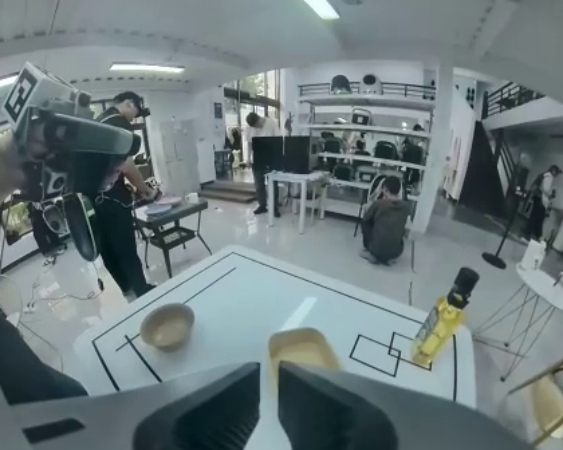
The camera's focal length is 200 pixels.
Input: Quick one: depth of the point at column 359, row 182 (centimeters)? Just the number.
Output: 291.0
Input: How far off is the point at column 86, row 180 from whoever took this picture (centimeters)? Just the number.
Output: 18.0
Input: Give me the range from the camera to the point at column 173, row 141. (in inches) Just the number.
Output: 169.2
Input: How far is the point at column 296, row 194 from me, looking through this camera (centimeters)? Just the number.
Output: 325.9
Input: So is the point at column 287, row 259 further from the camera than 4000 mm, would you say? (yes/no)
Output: no
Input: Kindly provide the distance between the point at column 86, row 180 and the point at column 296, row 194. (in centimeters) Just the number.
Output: 314.3
